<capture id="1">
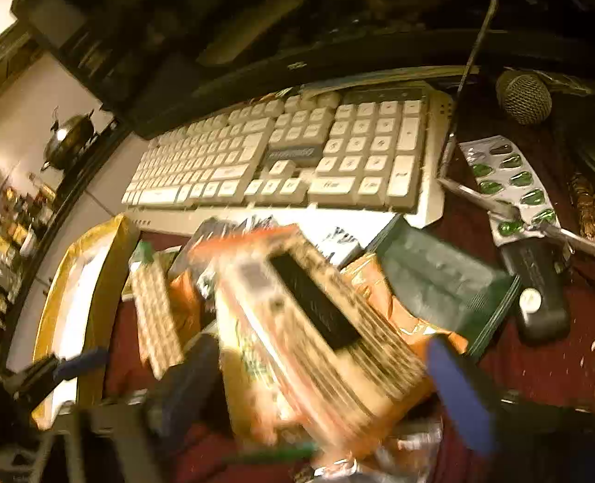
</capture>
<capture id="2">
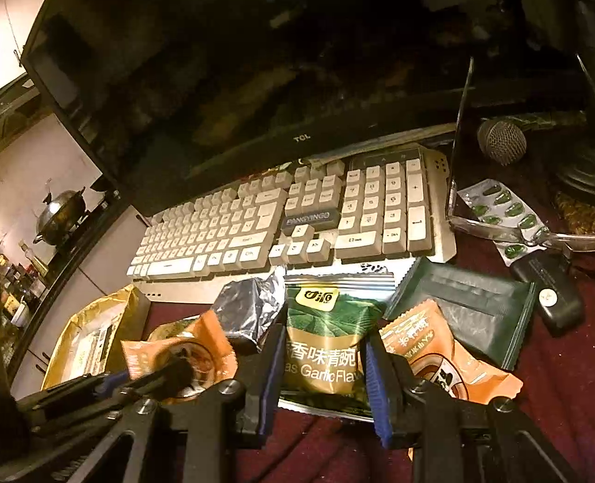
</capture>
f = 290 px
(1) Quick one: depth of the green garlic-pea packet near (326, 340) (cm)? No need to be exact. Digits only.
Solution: 11
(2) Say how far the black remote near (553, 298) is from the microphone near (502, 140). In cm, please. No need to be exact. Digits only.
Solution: 17
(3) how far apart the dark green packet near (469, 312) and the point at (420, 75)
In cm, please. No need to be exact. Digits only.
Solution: 21
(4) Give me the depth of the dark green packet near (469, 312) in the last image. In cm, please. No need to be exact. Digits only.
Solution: 14
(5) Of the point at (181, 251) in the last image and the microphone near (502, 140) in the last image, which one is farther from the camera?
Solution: point at (181, 251) in the last image
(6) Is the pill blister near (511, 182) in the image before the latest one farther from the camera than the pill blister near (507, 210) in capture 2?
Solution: nope
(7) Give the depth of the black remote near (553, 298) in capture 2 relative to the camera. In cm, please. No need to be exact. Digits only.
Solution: 11
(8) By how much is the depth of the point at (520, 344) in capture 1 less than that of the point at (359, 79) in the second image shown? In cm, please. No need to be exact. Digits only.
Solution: 14
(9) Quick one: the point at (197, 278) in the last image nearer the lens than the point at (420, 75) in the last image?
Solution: nope
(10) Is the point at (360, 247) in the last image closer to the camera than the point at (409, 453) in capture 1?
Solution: nope
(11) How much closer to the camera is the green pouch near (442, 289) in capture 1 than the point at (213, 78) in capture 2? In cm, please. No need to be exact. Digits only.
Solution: 14
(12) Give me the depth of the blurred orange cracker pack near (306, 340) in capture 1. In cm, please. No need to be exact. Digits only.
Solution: 11
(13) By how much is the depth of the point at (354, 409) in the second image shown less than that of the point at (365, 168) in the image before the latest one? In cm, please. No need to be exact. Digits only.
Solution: 8
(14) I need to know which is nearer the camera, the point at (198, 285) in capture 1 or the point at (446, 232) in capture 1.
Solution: point at (446, 232) in capture 1
